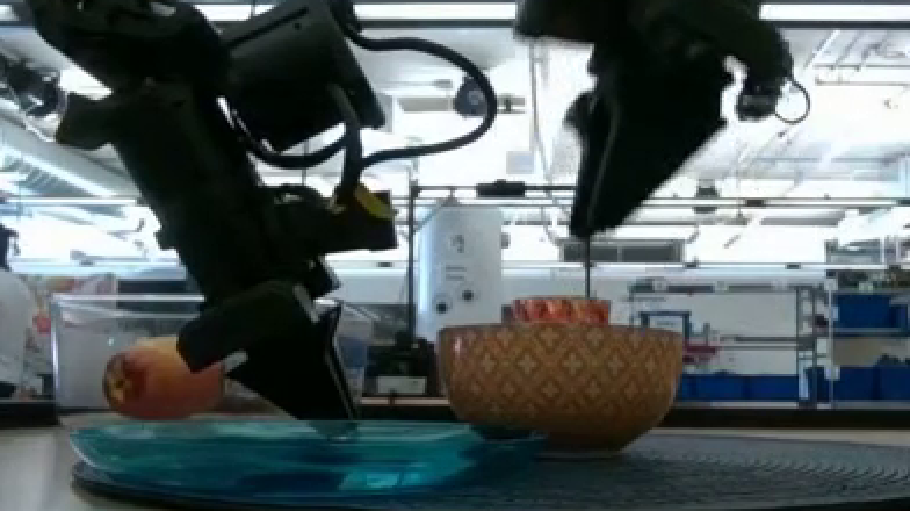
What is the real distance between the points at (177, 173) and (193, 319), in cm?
9.5
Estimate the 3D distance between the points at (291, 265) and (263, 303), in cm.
6.6
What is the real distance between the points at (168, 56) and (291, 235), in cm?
12.0
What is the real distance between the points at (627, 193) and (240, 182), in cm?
19.8
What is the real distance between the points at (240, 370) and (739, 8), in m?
0.279
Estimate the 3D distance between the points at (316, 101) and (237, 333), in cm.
13.3
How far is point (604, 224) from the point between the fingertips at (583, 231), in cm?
2.4
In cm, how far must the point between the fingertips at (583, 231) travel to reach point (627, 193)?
3.5
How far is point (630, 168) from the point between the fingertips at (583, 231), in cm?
4.3
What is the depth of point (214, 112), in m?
0.389
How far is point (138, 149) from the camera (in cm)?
37.1
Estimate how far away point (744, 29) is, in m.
0.299
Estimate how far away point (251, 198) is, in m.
0.384
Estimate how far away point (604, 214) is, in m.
0.359
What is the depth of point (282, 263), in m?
0.384
